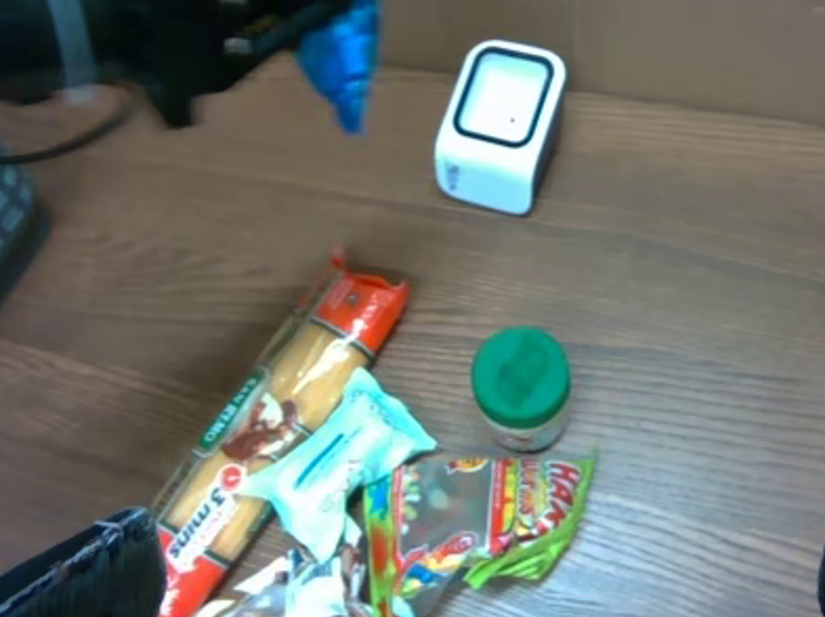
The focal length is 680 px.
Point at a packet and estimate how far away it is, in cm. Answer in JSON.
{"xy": [477, 517], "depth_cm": 43.1}
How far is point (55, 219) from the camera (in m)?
0.66
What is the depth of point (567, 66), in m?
0.65
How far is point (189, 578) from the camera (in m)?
0.46
